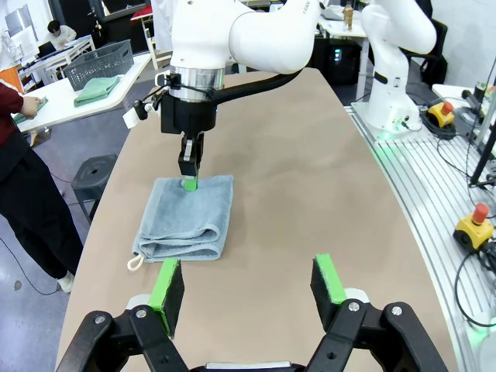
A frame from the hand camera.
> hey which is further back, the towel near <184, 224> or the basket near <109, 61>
The basket
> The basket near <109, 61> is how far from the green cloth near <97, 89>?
18.2 cm
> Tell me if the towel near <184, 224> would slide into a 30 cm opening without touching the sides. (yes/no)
Yes
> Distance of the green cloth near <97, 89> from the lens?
95.4 cm
